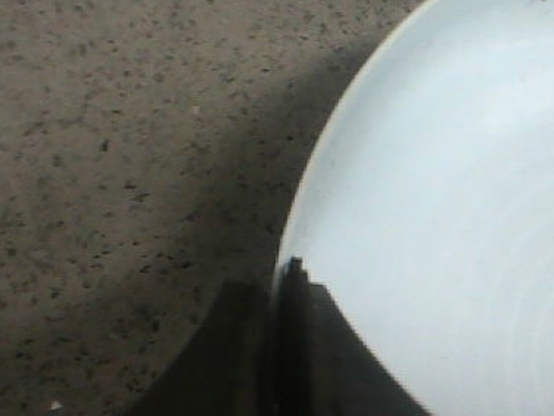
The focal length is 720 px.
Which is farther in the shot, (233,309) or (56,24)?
(56,24)

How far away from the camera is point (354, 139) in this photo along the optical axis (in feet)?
0.525

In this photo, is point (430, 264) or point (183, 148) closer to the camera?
point (430, 264)

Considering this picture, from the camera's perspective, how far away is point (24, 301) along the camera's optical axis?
184mm

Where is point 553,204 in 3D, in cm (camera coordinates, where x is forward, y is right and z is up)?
(17.7, 6.7, 0.1)

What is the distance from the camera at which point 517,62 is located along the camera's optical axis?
17.5 cm

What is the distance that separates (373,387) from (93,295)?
117 mm

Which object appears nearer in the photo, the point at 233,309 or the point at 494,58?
the point at 233,309

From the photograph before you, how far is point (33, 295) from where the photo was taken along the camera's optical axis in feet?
0.607

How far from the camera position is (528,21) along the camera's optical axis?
0.565 ft

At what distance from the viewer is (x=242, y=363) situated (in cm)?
9.2

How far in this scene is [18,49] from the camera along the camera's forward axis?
20.4cm

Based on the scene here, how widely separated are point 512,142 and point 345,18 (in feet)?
0.269

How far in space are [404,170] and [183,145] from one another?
70 mm

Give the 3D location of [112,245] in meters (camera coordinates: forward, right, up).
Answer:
(0.193, -0.044, -0.010)

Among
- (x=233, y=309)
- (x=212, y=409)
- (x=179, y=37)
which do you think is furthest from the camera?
(x=179, y=37)

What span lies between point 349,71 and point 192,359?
0.150 m

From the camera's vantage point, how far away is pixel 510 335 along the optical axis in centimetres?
17.0

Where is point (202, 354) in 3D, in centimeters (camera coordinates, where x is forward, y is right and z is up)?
(9.6, -1.0, -1.9)

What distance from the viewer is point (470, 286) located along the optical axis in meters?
0.169

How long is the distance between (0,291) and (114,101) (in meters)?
0.060

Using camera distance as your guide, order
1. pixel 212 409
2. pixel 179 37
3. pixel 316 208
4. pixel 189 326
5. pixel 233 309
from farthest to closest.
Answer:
pixel 179 37 > pixel 189 326 > pixel 316 208 > pixel 233 309 > pixel 212 409

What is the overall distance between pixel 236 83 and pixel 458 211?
82 millimetres
